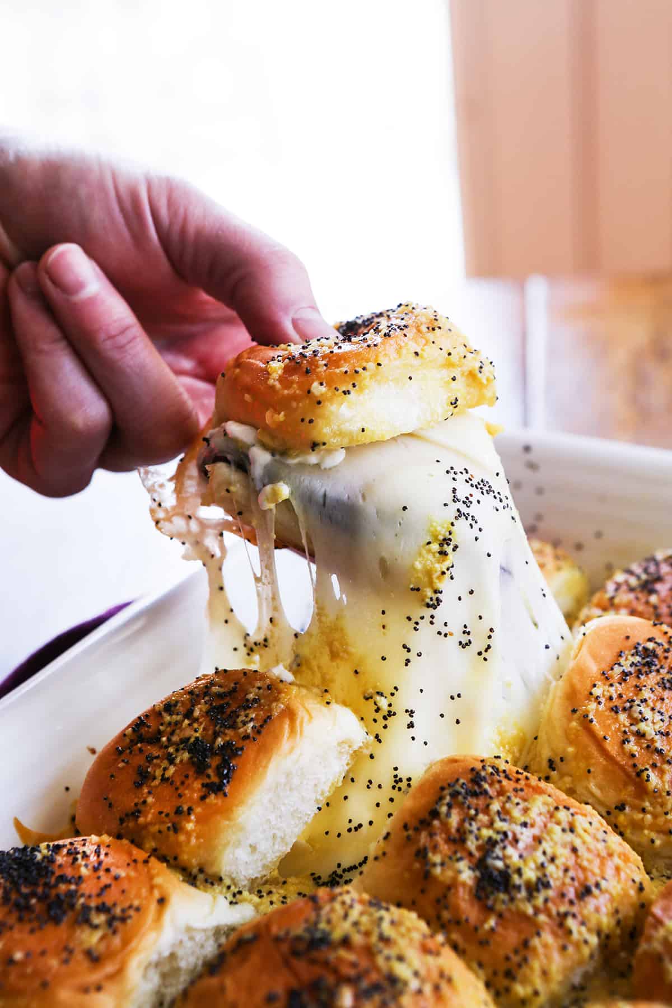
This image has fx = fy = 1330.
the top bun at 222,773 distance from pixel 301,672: 3.7 centimeters
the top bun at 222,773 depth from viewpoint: 26.1 centimeters
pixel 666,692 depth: 27.7 centimeters
